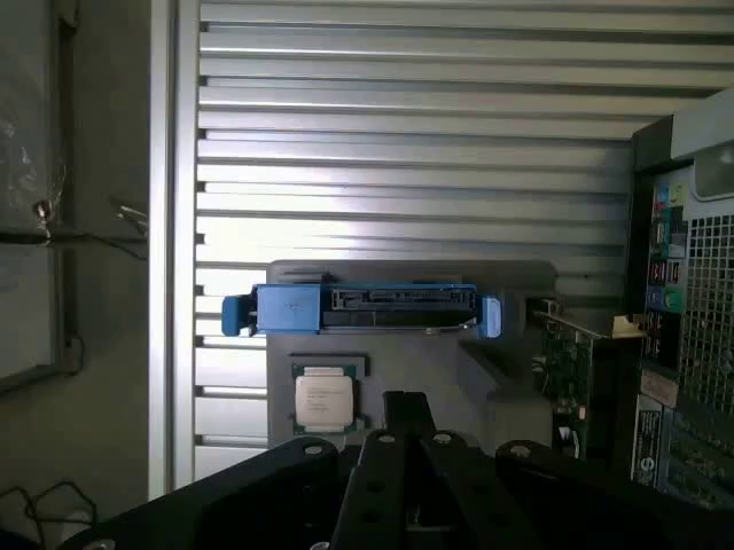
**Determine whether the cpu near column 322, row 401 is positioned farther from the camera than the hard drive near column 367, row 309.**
Yes

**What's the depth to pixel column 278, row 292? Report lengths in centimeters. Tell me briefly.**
The range from the camera to pixel column 278, row 292 is 18.7 centimeters.

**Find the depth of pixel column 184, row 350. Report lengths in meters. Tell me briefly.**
Pixel column 184, row 350 lies at roughly 0.353 meters from the camera.

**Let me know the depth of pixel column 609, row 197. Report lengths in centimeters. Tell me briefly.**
In this image, the depth of pixel column 609, row 197 is roughly 34.1 centimeters.

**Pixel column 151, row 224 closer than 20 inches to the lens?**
Yes

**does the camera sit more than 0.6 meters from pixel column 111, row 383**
Yes

